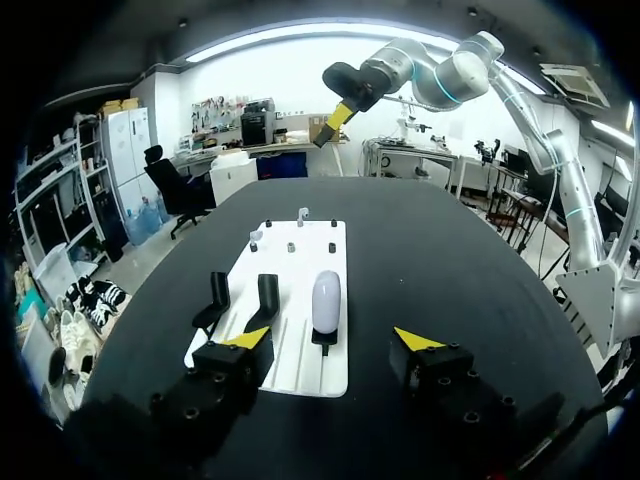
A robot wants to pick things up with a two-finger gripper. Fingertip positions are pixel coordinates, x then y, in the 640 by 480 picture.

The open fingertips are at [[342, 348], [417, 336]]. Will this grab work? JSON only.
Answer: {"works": false, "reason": "misses"}

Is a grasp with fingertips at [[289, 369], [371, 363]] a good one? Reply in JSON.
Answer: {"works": false, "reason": "misses"}

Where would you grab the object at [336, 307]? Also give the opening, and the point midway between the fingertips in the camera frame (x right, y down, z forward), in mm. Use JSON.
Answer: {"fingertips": [[301, 314], [352, 314]], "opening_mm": 44, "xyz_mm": [-7, 54, 176]}

